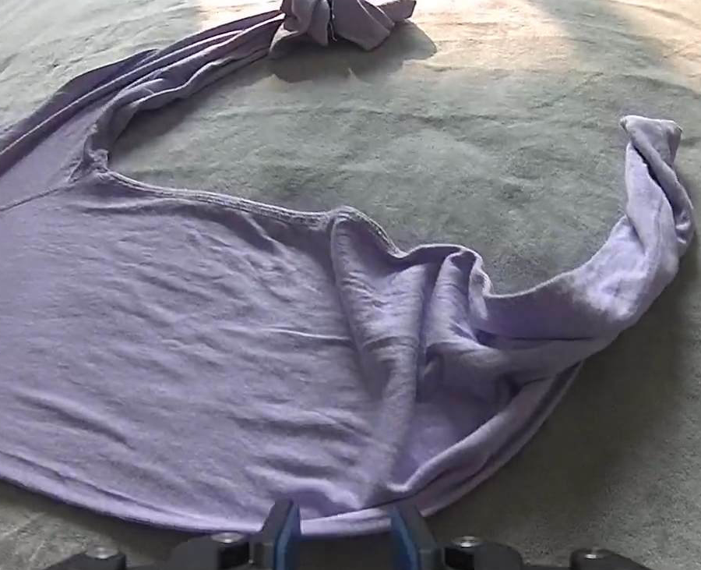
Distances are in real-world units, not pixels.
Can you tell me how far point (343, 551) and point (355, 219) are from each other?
0.143 m

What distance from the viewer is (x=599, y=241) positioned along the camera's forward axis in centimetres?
24.4

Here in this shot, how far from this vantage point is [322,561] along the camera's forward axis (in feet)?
0.584

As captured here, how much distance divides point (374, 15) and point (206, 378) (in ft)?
0.907

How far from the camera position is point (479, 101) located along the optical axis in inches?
12.68

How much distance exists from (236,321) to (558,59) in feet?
0.866

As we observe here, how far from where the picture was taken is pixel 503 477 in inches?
7.40

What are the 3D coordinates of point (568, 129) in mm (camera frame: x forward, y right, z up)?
(296, 119, 88)

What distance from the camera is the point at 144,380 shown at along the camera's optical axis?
0.237 meters

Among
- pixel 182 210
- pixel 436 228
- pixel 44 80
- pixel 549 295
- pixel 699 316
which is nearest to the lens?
pixel 549 295

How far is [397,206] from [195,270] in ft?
0.329

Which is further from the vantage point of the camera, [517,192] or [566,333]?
[517,192]

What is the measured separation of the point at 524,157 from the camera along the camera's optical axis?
28.5 centimetres

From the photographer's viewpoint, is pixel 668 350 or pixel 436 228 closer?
pixel 668 350

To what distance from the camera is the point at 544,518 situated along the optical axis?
17.6cm

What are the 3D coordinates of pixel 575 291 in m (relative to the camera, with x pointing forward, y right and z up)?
(0.184, 0.075, 0.000)

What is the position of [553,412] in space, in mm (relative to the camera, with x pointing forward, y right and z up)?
(199, 75, -45)

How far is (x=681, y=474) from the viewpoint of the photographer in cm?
17.4

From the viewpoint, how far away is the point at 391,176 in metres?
0.290

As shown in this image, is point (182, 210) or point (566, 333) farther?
point (182, 210)

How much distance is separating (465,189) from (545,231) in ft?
0.148

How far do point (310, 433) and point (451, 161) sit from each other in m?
0.159

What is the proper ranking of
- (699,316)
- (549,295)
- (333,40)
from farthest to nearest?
1. (333,40)
2. (699,316)
3. (549,295)
